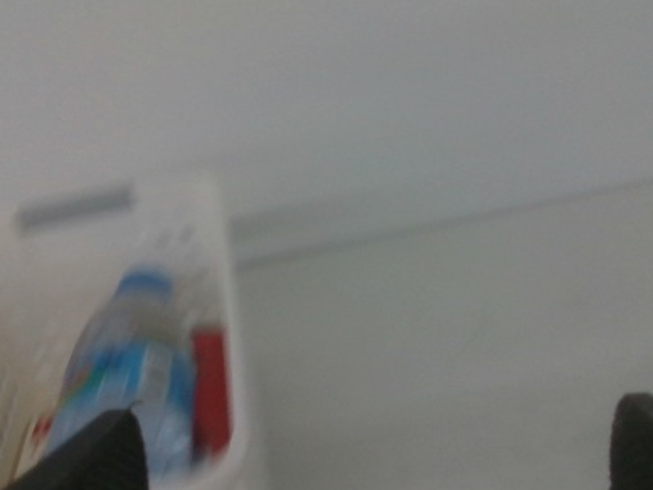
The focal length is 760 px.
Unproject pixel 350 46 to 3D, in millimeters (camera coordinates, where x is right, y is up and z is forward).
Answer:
(18, 147, 569)

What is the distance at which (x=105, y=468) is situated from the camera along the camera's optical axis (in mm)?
100

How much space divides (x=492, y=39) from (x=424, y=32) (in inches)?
2.12

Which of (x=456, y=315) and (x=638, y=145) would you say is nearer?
(x=456, y=315)

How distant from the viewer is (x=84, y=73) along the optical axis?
546 millimetres

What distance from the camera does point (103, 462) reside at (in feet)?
0.33

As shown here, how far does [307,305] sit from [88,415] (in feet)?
0.84

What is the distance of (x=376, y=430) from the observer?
1.588 ft

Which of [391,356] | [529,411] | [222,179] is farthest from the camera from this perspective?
[222,179]

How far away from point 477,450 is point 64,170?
362mm

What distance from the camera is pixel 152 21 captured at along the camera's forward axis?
0.54m

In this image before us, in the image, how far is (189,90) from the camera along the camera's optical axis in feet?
1.85

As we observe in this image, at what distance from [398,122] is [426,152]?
38 mm

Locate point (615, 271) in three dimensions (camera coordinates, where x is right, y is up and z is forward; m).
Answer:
(0.218, -0.020, 0.569)

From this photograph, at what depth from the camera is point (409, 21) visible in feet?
1.86

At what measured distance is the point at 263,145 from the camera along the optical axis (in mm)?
599

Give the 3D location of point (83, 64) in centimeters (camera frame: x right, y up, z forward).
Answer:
(-16.9, 12.5, 54.3)

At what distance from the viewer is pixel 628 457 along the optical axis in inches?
4.33

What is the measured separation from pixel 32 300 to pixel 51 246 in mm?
44

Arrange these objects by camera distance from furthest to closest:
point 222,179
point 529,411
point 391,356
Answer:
point 222,179 → point 391,356 → point 529,411

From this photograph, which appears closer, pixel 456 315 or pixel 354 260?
pixel 456 315

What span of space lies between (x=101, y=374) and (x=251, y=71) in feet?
0.86

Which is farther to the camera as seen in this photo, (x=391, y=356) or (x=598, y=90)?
(x=598, y=90)
